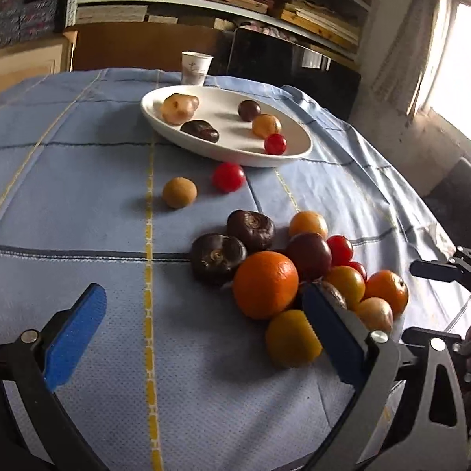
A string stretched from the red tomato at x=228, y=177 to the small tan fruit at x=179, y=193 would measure 6 centimetres.
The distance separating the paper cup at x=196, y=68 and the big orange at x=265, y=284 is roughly 51 centimetres.
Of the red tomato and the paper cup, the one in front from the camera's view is the red tomato.
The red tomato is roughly 3 centimetres across.
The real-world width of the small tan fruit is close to 3 centimetres.
